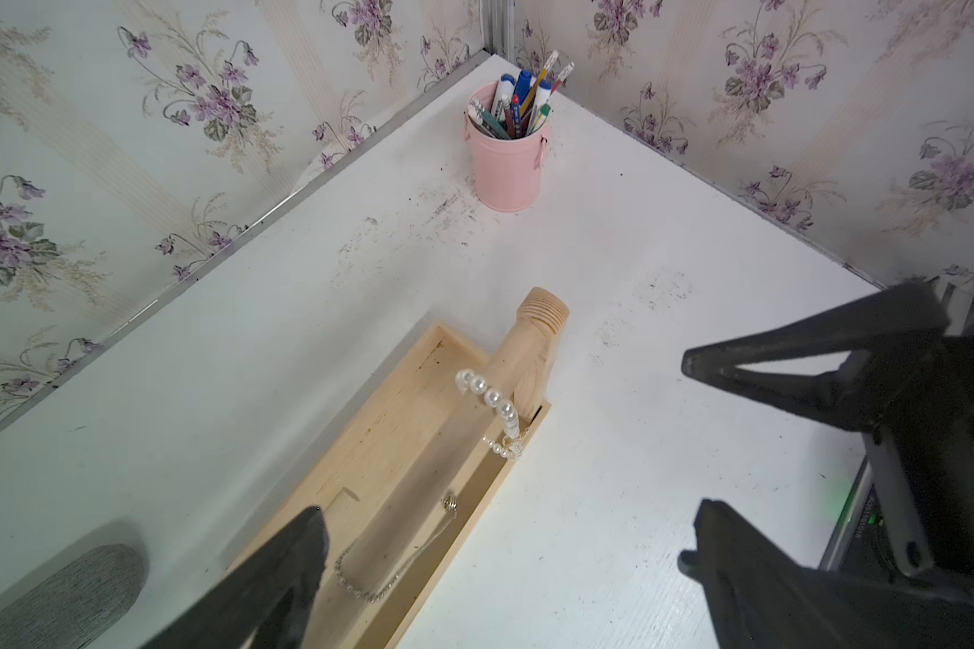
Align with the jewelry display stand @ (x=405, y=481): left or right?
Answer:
Left.
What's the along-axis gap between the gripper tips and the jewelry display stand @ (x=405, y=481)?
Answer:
Approx. 1.9 inches.
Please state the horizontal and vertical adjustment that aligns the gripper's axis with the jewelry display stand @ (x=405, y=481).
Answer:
Left 1.8 inches and down 1.7 inches.
